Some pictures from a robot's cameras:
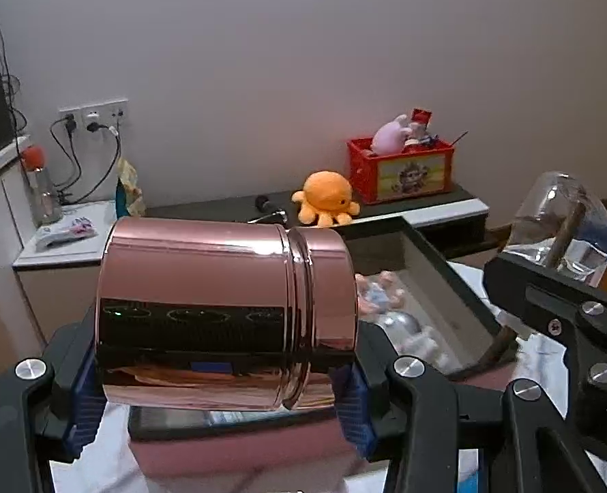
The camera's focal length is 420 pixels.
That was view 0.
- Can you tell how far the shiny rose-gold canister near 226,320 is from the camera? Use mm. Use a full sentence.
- The camera sees the shiny rose-gold canister near 226,320 at a depth of 79 mm.
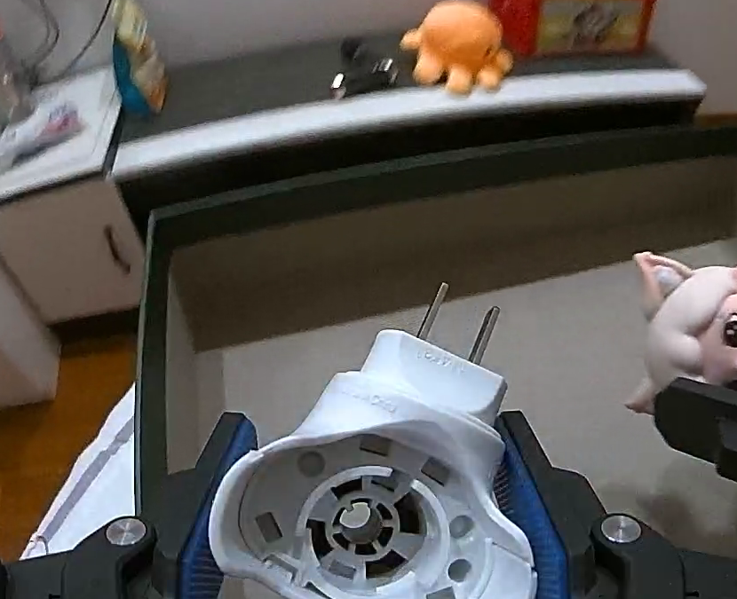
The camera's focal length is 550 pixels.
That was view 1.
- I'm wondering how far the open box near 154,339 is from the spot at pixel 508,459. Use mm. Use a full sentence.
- The spot at pixel 508,459 and the open box near 154,339 are 119 mm apart.
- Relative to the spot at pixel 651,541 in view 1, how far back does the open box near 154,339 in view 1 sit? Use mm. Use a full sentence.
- The open box near 154,339 in view 1 is farther from the camera than the spot at pixel 651,541 in view 1 by 97 mm.
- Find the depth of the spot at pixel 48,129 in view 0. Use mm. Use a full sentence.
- The distance from the camera to the spot at pixel 48,129 in view 0 is 1169 mm.
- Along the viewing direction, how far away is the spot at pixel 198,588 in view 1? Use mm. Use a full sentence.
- The spot at pixel 198,588 in view 1 lies at roughly 73 mm from the camera.
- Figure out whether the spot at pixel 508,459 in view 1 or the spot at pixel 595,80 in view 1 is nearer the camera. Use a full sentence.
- Depth-wise, of the spot at pixel 595,80 in view 1 and the spot at pixel 508,459 in view 1, the nearer is the spot at pixel 508,459 in view 1.
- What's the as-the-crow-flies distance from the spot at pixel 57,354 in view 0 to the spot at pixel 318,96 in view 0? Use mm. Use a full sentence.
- The spot at pixel 318,96 in view 0 lies at a distance from the spot at pixel 57,354 in view 0 of about 1379 mm.
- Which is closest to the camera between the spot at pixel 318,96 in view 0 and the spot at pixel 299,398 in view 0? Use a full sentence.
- Depth-wise, of the spot at pixel 318,96 in view 0 and the spot at pixel 299,398 in view 0, the nearer is the spot at pixel 299,398 in view 0.
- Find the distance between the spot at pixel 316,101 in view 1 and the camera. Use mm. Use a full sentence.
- The estimated depth of the spot at pixel 316,101 in view 1 from the camera is 906 mm.
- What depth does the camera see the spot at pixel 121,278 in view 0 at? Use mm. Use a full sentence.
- The spot at pixel 121,278 in view 0 lies at roughly 76 mm from the camera.
